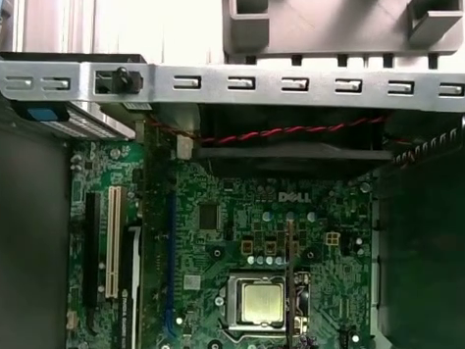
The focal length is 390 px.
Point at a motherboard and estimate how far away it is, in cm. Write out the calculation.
Pixel: (185, 255)
Endpoints: (69, 282), (370, 285)
Apparent span = √((370 − 69)² + (285 − 282)²) = 301 px
Physical span ≈ 24.3 cm
Depth = focal length × physical span / apparent span = 390 × 24.3 / 301 = 31.5 cm
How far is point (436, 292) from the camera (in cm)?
21.7
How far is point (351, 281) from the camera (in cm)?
31.5
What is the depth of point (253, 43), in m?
0.32
